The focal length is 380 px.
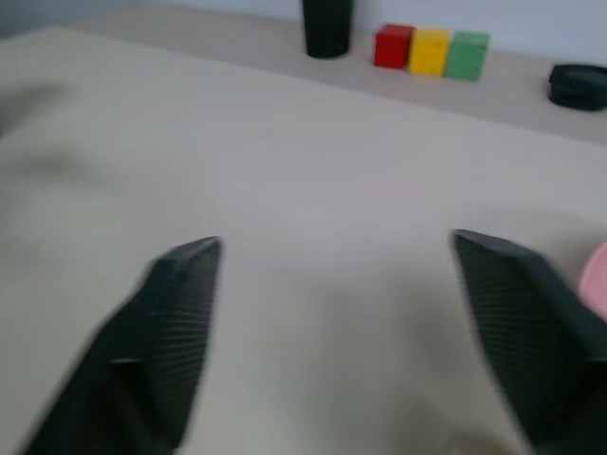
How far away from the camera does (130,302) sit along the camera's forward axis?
6.7 cm

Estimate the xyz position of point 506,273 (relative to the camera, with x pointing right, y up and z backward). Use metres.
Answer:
(0.042, -0.009, -0.075)

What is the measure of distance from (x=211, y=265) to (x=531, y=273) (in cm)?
7.0

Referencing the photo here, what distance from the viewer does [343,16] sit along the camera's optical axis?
470 mm

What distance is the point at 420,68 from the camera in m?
0.44

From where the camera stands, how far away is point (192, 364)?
74 millimetres

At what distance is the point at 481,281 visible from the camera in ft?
0.28

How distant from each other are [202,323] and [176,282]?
0.050 ft

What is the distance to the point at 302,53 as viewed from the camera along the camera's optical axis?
521 millimetres

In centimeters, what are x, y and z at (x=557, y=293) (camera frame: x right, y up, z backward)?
(4.6, -1.2, -6.6)

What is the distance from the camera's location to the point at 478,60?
1.350 feet

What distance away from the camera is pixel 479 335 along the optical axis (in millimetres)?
86

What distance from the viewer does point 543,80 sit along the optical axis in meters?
0.42

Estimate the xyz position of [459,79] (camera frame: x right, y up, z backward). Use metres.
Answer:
(0.186, 0.172, -0.432)
